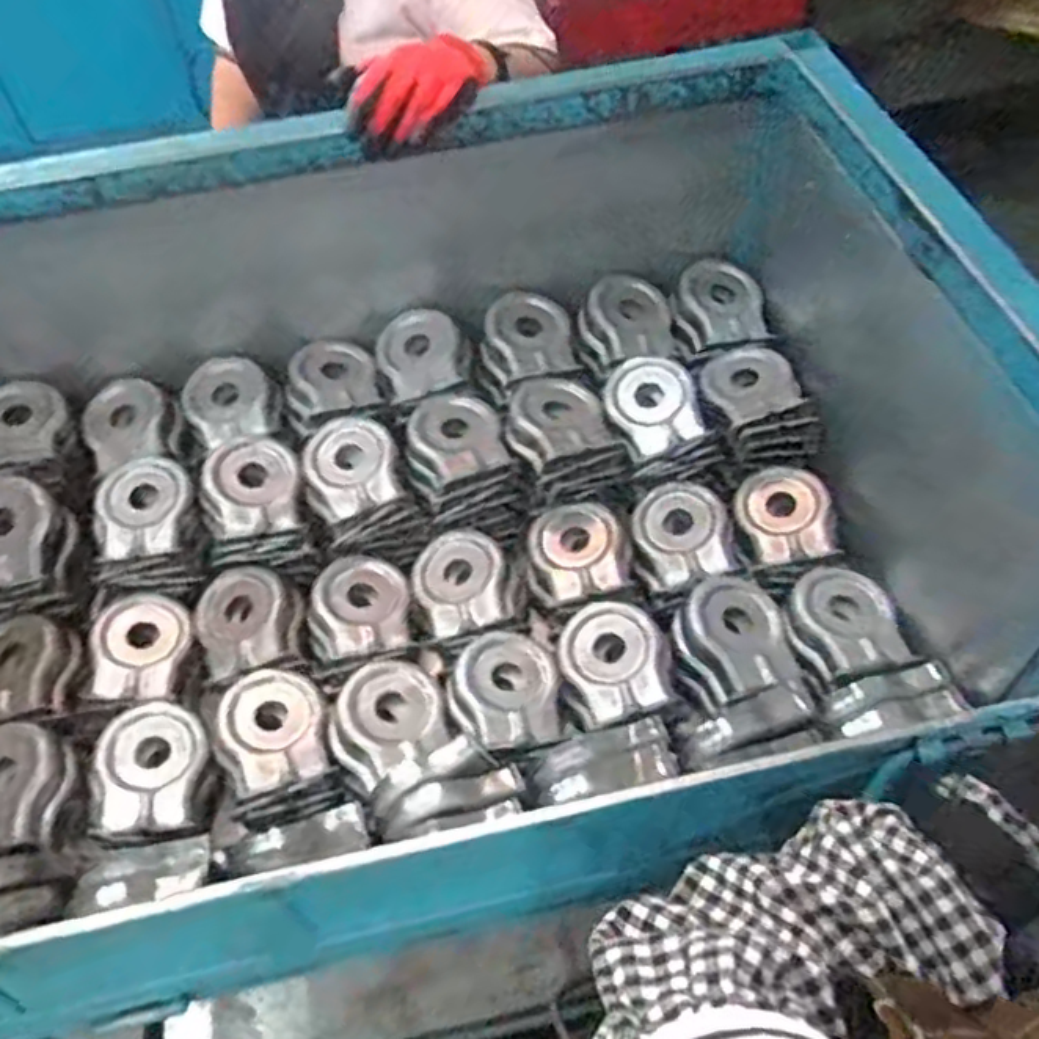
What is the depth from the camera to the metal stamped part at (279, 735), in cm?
84.1
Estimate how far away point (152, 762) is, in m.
0.813
